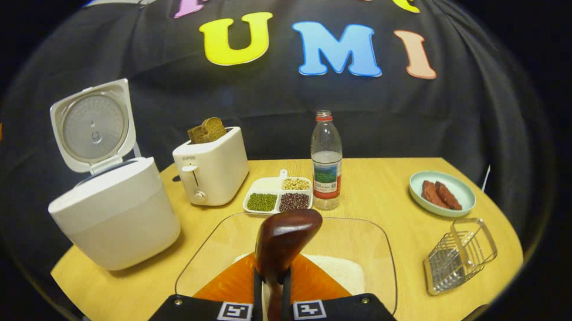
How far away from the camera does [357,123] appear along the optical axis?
731mm

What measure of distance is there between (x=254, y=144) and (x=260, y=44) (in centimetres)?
51.0

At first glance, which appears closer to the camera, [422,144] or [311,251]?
[311,251]

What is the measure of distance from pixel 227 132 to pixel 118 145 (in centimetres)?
32.4

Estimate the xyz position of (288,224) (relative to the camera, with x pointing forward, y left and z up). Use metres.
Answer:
(0.082, -0.001, -0.033)

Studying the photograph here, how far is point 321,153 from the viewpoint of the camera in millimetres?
358

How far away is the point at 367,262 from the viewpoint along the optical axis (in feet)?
0.81

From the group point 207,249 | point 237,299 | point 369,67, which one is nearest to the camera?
point 237,299

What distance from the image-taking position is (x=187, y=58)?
0.64 metres

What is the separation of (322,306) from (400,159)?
76.5cm

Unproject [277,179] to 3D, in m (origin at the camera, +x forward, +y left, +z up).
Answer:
(0.541, 0.025, -0.063)

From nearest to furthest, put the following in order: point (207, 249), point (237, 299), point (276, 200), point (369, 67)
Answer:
point (237, 299), point (207, 249), point (276, 200), point (369, 67)

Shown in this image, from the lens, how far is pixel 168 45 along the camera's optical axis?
0.59m

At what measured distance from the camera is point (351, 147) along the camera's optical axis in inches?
30.43

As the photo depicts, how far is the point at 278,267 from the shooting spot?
9.0 cm

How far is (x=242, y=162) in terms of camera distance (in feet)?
1.73

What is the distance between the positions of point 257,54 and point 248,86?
0.17 metres

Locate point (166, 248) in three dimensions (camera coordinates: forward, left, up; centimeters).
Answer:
(26.1, 22.1, -18.4)

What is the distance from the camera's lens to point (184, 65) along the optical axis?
0.65 metres

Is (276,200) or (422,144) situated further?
(422,144)

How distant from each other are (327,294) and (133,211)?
0.942ft

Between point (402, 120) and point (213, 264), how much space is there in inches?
34.31
